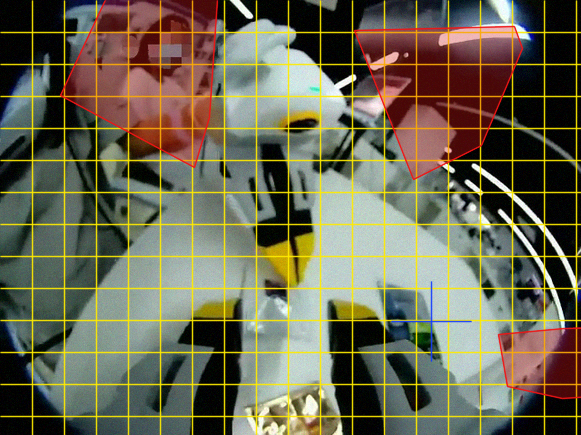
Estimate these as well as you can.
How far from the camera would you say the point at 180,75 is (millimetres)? 2158
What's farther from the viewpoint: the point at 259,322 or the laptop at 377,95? laptop at 377,95
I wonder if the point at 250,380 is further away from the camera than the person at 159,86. no
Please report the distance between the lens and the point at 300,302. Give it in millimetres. 165
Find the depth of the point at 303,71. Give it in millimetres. 83
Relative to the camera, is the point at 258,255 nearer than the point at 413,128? yes
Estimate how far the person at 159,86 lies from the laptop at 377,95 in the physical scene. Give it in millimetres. 848
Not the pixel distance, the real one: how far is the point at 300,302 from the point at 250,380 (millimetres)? 87
